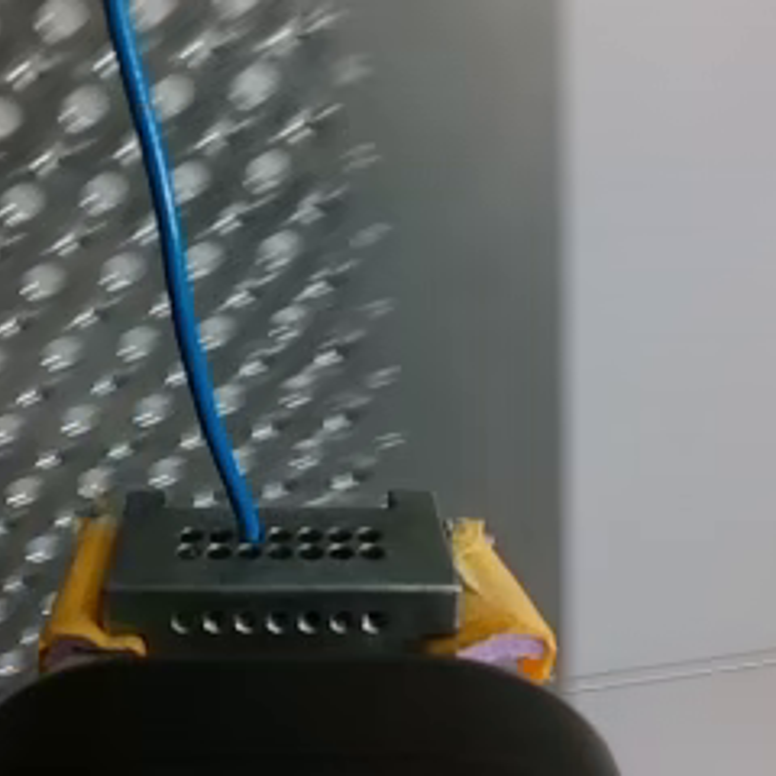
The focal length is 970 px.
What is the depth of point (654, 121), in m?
0.237
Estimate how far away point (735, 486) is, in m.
0.287
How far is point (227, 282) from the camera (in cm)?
24.7
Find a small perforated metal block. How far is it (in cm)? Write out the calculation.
Pixel: (341, 590)
Opposite edges: (108, 573), (454, 573)
Apparent size = 454 - 108 = 346 px
Real size ~ 4.0 cm
Distance from the camera = focal length * real size / apparent size = 970 * 4.0 / 346 = 11.2 cm
